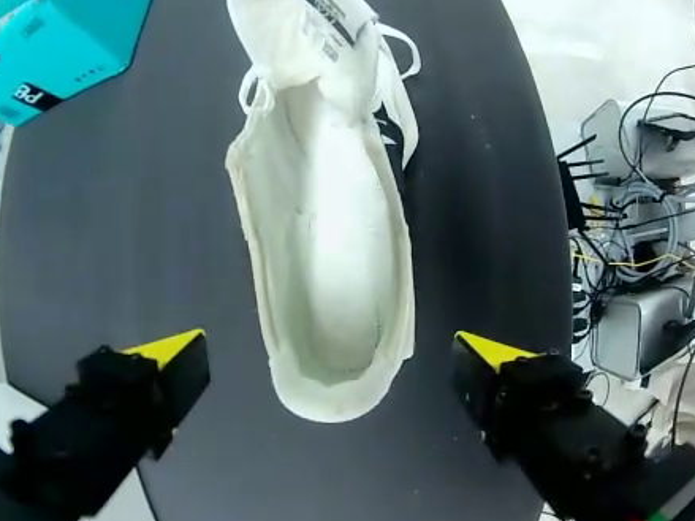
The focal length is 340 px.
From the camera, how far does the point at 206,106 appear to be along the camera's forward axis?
0.837ft

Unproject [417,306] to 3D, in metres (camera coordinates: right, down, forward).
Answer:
(0.049, 0.033, 0.232)

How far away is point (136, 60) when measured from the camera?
0.882ft

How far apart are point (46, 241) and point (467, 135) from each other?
0.456 m

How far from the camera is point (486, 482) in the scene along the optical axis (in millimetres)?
221

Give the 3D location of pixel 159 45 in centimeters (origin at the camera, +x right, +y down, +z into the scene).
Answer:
(-20.6, -23.2, 26.6)

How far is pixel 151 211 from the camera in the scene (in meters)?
0.256

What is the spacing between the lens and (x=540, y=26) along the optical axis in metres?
0.955

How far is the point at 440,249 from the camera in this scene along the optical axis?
23.2cm

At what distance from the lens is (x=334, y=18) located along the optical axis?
101mm

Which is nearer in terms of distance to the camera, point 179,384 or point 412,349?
point 179,384

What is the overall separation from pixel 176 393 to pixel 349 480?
21.6 centimetres

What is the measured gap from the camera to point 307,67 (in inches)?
5.35

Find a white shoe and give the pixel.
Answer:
[326, 198]

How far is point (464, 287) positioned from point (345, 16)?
19.0 cm

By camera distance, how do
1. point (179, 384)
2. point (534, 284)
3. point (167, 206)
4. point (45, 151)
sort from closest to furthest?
point (179, 384) < point (534, 284) < point (167, 206) < point (45, 151)

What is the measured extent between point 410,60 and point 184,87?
212mm

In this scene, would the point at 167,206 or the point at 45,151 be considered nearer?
the point at 167,206
